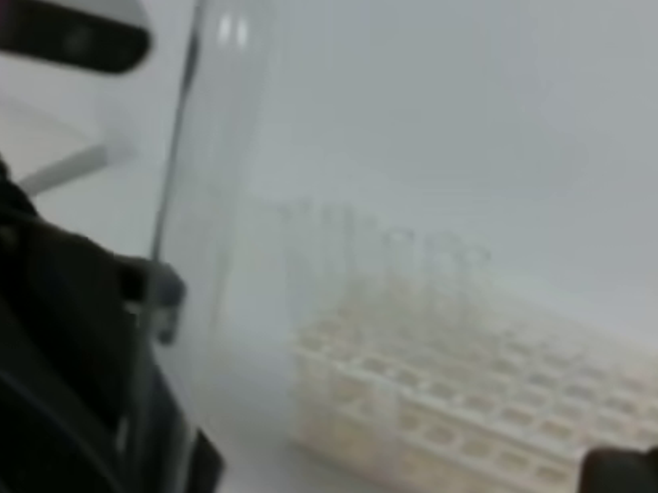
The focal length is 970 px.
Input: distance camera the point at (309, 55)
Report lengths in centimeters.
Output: Roughly 70.9 centimeters.
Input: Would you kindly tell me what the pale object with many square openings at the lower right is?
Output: It appears to be a test tube rack.
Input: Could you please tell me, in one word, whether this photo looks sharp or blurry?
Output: Blurry
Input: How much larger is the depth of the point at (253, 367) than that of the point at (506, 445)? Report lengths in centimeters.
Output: Roughly 11.8 centimeters.
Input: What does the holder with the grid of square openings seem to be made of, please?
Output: Pale, whitish plastic
